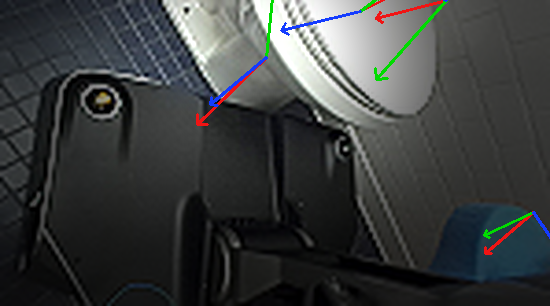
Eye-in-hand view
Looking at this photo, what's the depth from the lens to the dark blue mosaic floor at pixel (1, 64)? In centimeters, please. 64.5 cm.
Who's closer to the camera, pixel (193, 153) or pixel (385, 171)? Pixel (193, 153).
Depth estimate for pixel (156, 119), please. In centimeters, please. 54.5 cm.
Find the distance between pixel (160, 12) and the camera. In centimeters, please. 85.2 cm.
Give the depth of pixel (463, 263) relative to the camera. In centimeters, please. 43.1 cm.
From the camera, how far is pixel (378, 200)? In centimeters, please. 120.0 cm.
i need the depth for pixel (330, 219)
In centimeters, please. 74.9 cm.
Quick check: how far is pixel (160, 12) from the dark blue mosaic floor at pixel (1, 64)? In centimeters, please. 37.6 cm.
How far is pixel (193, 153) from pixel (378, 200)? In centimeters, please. 82.7 cm.
